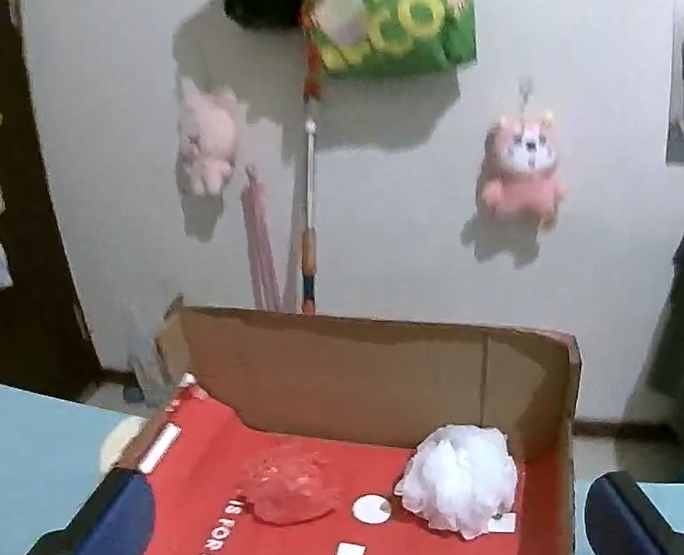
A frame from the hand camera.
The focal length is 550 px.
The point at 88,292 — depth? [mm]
1735 millimeters.
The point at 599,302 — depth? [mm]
1256 millimeters.
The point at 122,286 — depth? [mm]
1677 millimeters.
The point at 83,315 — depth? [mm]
1781 millimeters.
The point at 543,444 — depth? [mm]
443 millimeters.
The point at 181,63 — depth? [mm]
1298 millimeters.
